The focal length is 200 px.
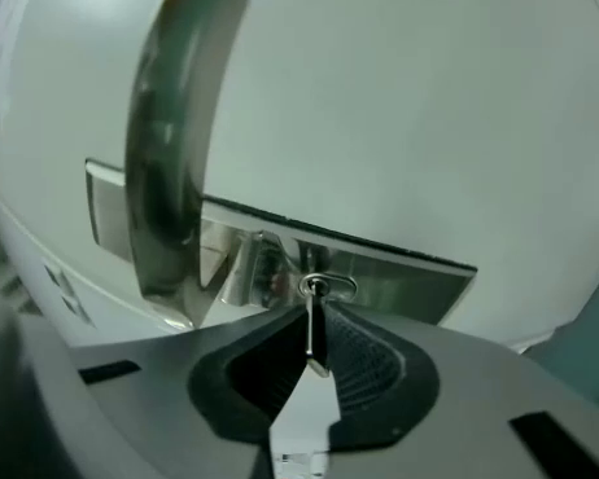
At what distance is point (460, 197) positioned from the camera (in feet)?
0.381

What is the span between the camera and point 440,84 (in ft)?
0.266

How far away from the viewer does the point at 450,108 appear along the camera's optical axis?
8.7cm

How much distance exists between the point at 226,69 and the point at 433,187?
15.9cm

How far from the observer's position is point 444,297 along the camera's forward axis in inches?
6.18

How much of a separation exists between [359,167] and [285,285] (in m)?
0.103

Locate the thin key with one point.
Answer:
(311, 323)

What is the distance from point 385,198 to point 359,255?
46 millimetres

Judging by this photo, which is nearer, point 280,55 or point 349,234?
point 280,55

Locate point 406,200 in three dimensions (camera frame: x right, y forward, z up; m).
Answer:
(0.074, 0.122, 0.026)

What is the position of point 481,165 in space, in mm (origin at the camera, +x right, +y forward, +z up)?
(133, 102, 50)

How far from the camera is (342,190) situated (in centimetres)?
12.3

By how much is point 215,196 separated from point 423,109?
151 mm

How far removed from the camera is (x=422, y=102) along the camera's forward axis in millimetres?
89

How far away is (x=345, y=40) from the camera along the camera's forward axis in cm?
7.7

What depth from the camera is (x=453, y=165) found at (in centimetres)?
10.6

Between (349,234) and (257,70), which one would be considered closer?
(257,70)
